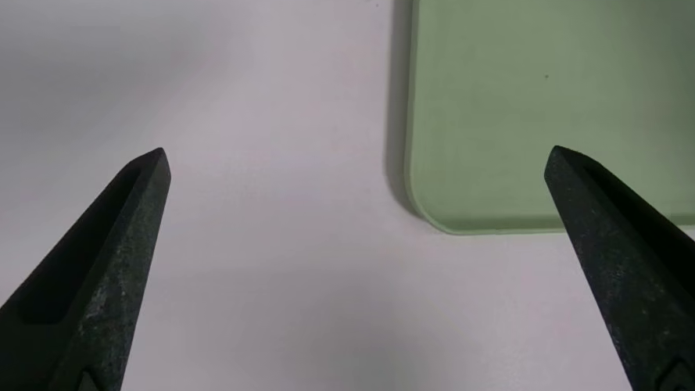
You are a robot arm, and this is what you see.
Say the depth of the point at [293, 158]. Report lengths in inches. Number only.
9.8
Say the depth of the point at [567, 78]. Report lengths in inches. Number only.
11.6
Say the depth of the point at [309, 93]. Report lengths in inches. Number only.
9.7
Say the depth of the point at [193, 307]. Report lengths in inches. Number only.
9.6
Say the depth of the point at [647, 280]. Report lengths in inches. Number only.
3.4
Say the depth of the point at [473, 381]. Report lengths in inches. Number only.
11.9
